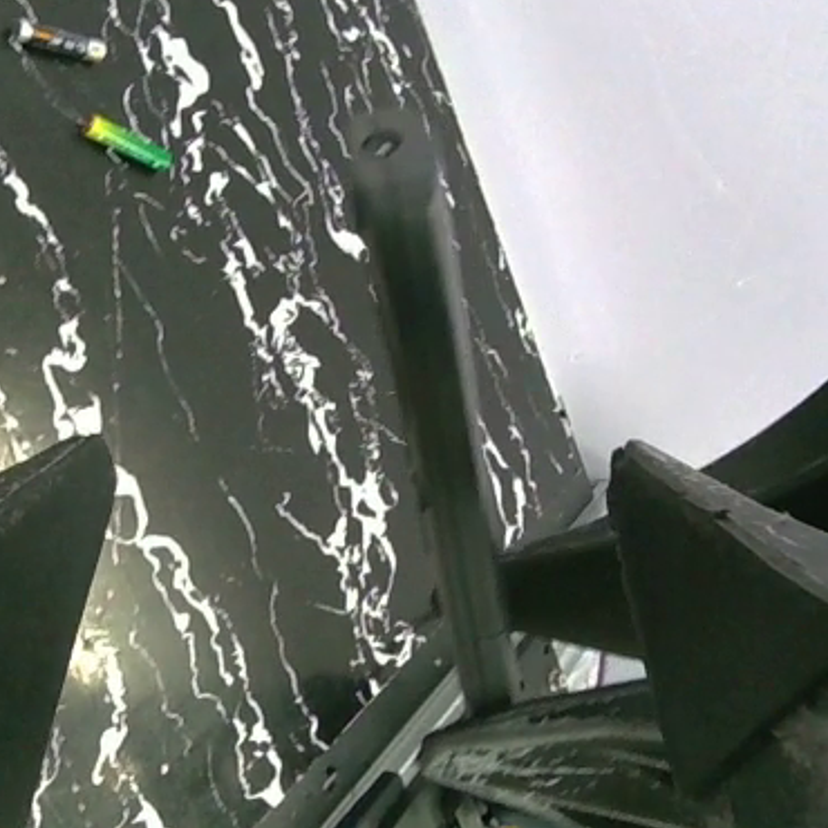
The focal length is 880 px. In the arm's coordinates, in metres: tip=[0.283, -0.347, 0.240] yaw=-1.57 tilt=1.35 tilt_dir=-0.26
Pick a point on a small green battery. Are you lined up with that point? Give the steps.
Small green battery: pixel (101, 130)
Where the gripper would land if lowered straight down: (354, 459)
Error right in the image ≈ 0.065 m, after correcting for the viewing angle (in raw pixels, the point is left of the landing spot)
Error up in the image ≈ 0.200 m
Image right, in the arm's axes = (cos(yaw), sin(yaw)) = (cos(-1.57), sin(-1.57)) = (0.001, -1.000)
Image up, in the arm's axes = (-sin(yaw), cos(yaw)) = (1.000, 0.001)
Move = error right * image right + error up * image up = 0.065 * (0.001, -1.000) + 0.200 * (1.000, 0.001) = (0.200, -0.065) m
New position = tip + move = (0.283, -0.347) + (0.200, -0.065) = (0.483, -0.412) m
Length of the move = sqrt(0.200^2 + (-0.065)^2) = 0.210 m
Lined up (within 0.02 m)? 0.210 >= 0.02, so no
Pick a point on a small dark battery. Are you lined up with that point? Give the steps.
Small dark battery: pixel (27, 34)
Where the gripper would land if lowered straight down: (354, 459)
Error right in the image ≈ 0.023 m, after correcting for the viewing angle (in raw pixels, the point is left of the landing spot)
Error up in the image ≈ 0.227 m
Image right, in the arm's axes = (cos(yaw), sin(yaw)) = (cos(-1.57), sin(-1.57)) = (0.001, -1.000)
Image up, in the arm's axes = (-sin(yaw), cos(yaw)) = (1.000, 0.001)
Move = error right * image right + error up * image up = 0.023 * (0.001, -1.000) + 0.227 * (1.000, 0.001) = (0.227, -0.023) m
New position = tip + move = (0.283, -0.347) + (0.227, -0.023) = (0.510, -0.370) m
Length of the move = sqrt(0.227^2 + (-0.023)^2) = 0.228 m
Lined up (within 0.02 m)? 0.228 >= 0.02, so no
